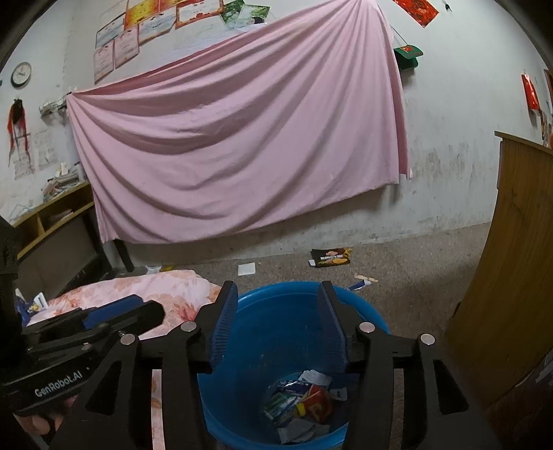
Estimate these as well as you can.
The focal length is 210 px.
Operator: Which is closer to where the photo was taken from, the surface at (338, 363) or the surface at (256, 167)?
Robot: The surface at (338, 363) is closer.
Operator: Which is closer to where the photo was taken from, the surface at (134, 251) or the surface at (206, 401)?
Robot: The surface at (206, 401) is closer.
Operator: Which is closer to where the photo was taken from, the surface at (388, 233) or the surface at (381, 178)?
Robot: The surface at (381, 178) is closer.
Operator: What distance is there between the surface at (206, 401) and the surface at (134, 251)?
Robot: I'd say 139.5cm.
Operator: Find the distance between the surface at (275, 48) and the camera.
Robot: Maybe 70.6cm.
